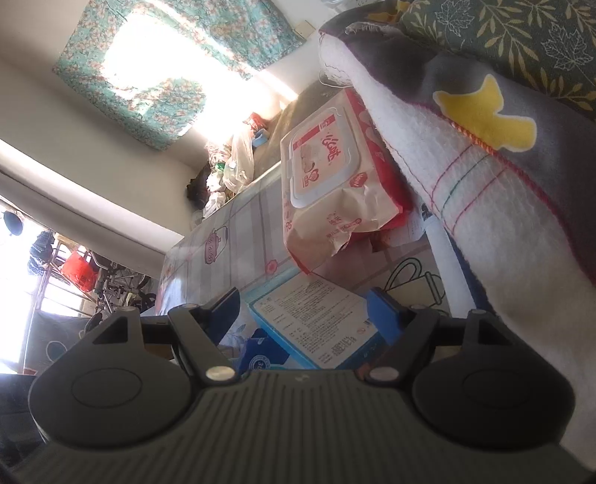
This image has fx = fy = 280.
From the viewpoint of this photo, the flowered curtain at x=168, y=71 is 1232 mm away.
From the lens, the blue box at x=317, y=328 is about 207 mm away.
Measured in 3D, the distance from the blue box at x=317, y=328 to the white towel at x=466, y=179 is 150 mm.
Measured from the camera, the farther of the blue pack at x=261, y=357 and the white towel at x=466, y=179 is the blue pack.
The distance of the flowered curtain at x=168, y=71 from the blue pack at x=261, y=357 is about 1587 mm.
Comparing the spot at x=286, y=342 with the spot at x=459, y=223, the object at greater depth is the spot at x=286, y=342.
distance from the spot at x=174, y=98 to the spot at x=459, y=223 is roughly 1689 mm
